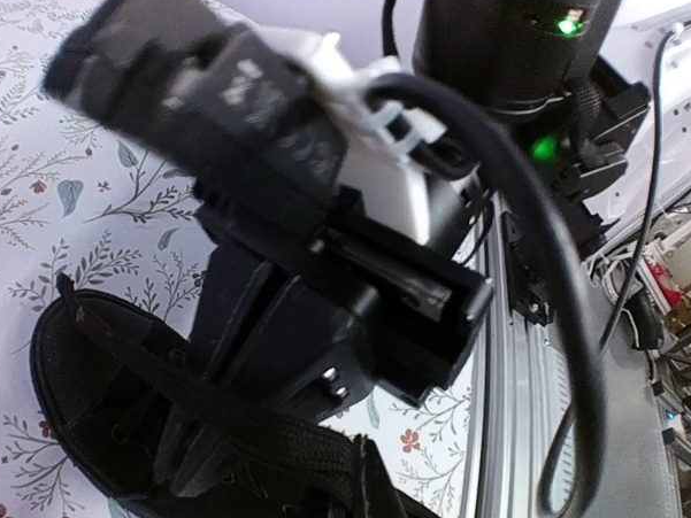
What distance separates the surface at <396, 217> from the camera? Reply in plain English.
Depth: 4.2 in.

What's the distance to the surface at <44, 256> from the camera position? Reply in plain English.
Roughly 7.6 in.

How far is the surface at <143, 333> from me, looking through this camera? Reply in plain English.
The camera is 6.5 in from the surface at <143, 333>.

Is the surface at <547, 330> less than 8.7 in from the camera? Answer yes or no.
No

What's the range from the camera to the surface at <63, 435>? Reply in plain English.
5.1 in.

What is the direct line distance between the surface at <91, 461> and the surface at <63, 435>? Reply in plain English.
My estimate is 0.7 in.

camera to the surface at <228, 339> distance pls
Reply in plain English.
Looks like 4.2 in.

